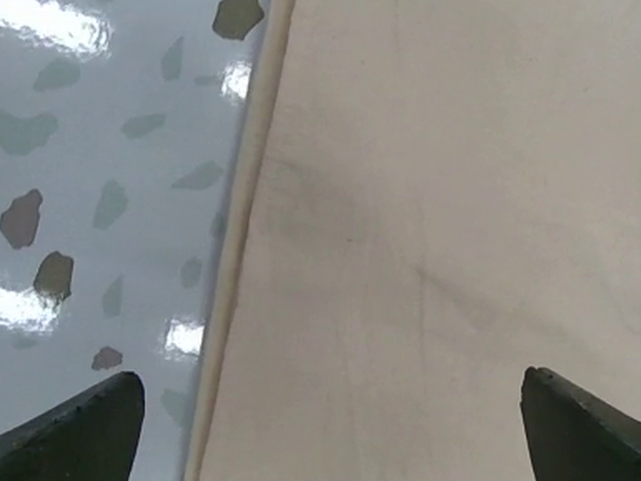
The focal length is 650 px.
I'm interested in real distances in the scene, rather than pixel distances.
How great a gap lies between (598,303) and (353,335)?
118 millimetres

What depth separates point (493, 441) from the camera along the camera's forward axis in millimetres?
288

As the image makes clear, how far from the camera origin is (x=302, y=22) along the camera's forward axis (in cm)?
23.5

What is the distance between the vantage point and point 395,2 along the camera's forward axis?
9.55 inches

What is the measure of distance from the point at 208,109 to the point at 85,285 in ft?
0.250

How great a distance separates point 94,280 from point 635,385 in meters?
0.249

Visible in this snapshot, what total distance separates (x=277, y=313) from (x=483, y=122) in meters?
0.112

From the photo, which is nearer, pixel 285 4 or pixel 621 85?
pixel 285 4

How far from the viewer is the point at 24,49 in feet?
0.717

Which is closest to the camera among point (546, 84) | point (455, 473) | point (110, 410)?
point (110, 410)

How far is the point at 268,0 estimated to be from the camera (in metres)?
0.235

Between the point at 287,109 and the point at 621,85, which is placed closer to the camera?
the point at 287,109

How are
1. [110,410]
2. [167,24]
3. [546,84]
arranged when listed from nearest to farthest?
[110,410], [167,24], [546,84]

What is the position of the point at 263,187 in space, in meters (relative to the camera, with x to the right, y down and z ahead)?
(-0.020, -0.019, 0.241)

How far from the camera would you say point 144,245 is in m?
0.238

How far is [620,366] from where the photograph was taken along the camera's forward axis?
298mm

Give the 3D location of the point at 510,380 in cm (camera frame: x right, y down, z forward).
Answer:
(8.6, 6.3, 28.4)

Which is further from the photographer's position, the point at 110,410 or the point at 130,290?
the point at 130,290

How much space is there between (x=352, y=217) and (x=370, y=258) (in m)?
0.019

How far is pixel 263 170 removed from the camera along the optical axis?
24.1 centimetres

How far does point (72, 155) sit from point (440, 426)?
183 millimetres

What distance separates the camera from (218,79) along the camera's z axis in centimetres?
23.5

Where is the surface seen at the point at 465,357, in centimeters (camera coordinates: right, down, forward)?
(6.3, 5.1, 27.7)
